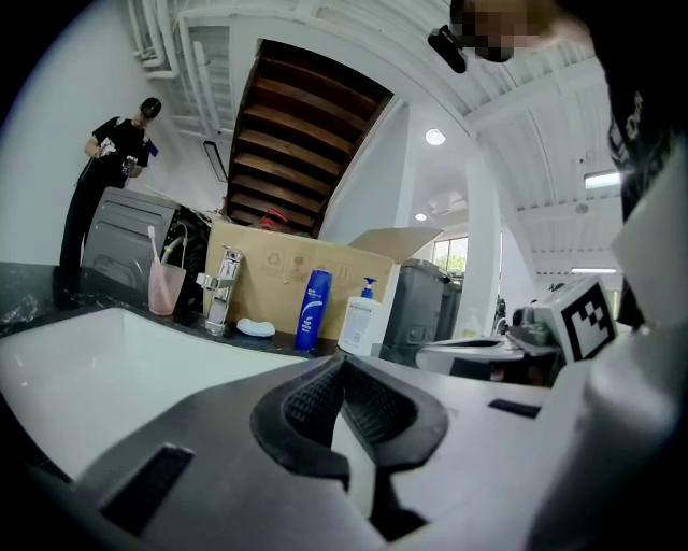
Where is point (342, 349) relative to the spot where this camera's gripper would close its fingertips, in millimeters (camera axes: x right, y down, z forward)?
(-13, 139, 292)

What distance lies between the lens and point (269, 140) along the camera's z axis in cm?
135.8

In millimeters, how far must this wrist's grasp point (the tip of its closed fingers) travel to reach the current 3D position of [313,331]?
269

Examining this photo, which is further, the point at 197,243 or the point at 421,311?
the point at 421,311

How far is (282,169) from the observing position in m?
1.65

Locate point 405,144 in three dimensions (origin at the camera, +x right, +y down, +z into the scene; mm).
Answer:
(430, -916, 917)

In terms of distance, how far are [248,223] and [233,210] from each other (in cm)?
30.7

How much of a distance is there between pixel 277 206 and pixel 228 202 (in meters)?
0.72

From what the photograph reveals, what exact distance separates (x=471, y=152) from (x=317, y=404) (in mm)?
2233

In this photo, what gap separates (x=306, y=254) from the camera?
40.3 centimetres

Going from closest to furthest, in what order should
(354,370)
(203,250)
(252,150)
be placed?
(354,370), (203,250), (252,150)

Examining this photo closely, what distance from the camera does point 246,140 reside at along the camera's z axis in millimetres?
1272

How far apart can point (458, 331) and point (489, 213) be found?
104.6 centimetres

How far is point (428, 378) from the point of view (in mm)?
67

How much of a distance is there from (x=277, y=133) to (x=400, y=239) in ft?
5.90

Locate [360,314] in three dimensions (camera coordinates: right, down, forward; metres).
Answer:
(0.041, 0.098, 0.397)

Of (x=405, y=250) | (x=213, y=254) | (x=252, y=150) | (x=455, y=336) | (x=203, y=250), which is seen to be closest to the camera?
(x=213, y=254)

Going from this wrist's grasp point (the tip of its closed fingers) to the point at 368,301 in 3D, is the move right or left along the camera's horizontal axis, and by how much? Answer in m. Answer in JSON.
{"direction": "right", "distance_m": 0.052}

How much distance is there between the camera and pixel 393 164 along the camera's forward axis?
100.2 centimetres

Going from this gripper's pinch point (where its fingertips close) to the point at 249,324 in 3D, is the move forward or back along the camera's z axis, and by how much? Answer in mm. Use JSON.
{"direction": "forward", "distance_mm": 217}

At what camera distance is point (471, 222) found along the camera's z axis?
4.029 feet

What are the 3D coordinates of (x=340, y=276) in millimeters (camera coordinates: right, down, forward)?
(-11, 2, 439)

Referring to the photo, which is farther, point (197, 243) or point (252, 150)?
point (252, 150)

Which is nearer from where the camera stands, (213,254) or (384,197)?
(213,254)

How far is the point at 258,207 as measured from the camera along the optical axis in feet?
6.60

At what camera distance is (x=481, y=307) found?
1.00 metres

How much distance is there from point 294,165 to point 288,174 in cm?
13.0
